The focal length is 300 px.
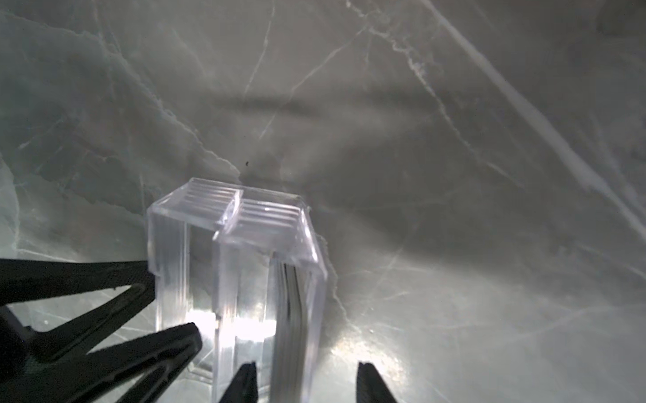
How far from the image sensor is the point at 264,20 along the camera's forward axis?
0.127 meters

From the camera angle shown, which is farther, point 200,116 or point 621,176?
point 200,116

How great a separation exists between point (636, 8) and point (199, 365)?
229 millimetres

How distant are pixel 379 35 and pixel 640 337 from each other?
144mm

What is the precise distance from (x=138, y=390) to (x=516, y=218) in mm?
156

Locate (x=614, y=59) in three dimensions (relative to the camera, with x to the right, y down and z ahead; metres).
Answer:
(0.096, -0.044, 0.107)

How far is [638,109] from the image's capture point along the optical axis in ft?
0.354

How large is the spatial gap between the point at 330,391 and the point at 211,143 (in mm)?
128

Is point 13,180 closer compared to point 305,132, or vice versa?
point 305,132

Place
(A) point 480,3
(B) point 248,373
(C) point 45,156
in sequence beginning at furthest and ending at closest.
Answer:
(C) point 45,156 > (A) point 480,3 > (B) point 248,373

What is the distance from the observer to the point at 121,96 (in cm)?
14.5

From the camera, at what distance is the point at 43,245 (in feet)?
0.564

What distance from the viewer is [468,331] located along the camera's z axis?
0.130 m

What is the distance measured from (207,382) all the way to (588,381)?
17.6 cm

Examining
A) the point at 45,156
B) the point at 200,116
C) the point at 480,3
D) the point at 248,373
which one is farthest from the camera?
the point at 45,156

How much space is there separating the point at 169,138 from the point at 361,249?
105 millimetres

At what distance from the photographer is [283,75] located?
128 mm

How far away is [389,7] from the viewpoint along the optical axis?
0.384ft

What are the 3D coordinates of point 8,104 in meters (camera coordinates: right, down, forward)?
(-0.181, -0.052, 0.161)

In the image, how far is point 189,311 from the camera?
0.509ft

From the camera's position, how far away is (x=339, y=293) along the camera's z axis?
0.138 meters

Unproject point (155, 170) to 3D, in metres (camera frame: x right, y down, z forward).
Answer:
(-0.086, -0.015, 0.148)

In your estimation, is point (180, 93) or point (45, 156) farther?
point (45, 156)
